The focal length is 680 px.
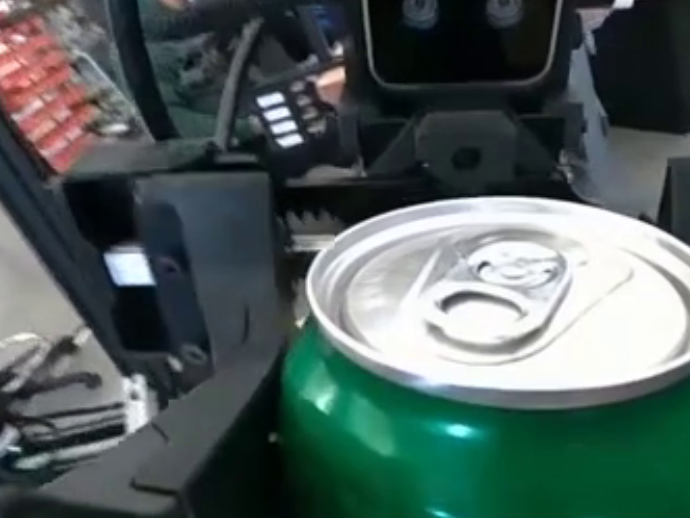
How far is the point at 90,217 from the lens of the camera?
15.1cm

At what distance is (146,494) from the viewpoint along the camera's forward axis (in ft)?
0.213

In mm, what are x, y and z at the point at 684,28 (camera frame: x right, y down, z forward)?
(1239, -845, 2319)

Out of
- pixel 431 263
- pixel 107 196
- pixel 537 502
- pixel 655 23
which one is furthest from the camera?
pixel 655 23

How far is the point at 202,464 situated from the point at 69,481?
1.2 centimetres

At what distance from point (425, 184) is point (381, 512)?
3.68 inches

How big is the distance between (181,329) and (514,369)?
9.6cm

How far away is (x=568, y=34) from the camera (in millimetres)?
150

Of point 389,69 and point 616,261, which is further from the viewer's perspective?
point 389,69

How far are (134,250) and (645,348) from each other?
112 millimetres

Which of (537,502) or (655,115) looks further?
(655,115)

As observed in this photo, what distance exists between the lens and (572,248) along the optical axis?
92 mm

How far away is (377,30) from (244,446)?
0.346 feet

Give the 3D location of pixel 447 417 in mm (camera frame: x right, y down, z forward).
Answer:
(11, 17, 73)

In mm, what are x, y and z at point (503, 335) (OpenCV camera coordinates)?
(18, 9, 77)

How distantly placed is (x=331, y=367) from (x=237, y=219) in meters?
0.060

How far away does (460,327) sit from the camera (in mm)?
79

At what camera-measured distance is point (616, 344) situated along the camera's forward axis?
0.075 m

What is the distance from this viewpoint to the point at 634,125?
8.485 ft

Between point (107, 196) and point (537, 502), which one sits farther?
point (107, 196)

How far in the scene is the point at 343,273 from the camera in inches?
3.63

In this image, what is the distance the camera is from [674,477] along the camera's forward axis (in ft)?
0.232

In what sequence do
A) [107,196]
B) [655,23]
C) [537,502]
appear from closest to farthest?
[537,502], [107,196], [655,23]
